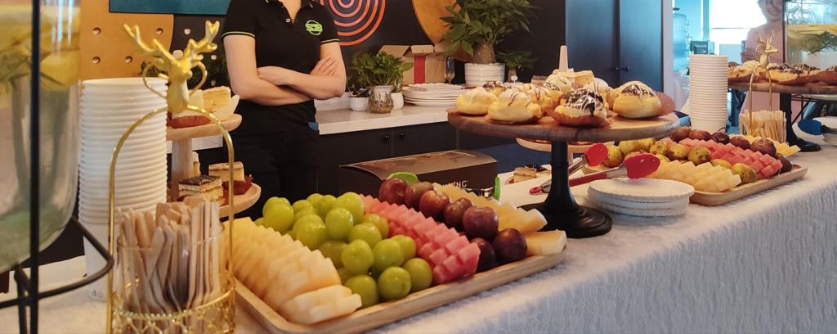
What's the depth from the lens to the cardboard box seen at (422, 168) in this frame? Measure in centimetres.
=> Maybe 214.0 cm.
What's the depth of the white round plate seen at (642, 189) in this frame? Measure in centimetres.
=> Maybe 160.2 cm.
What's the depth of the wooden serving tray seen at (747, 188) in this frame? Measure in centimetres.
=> Maybe 166.8 cm.
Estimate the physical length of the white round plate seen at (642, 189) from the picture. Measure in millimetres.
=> I make the white round plate seen at (642, 189) about 160 mm.
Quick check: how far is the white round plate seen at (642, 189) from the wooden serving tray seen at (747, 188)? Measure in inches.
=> approx 7.6 in
